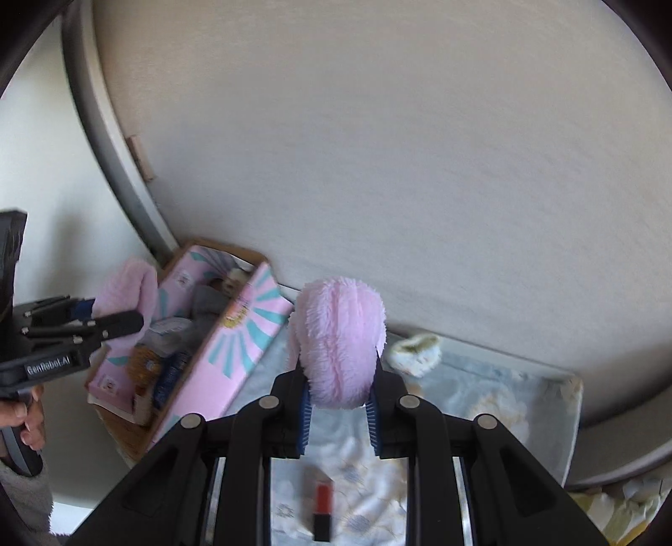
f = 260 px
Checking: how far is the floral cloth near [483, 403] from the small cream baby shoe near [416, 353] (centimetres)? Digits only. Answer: 12
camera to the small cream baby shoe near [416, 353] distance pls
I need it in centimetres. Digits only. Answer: 29
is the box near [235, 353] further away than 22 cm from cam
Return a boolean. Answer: True
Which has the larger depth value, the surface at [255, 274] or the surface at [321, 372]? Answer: surface at [255, 274]
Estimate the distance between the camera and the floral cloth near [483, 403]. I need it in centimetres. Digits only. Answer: 26
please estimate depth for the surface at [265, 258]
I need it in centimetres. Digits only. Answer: 34
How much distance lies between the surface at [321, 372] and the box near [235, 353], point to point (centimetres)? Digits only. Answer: 25
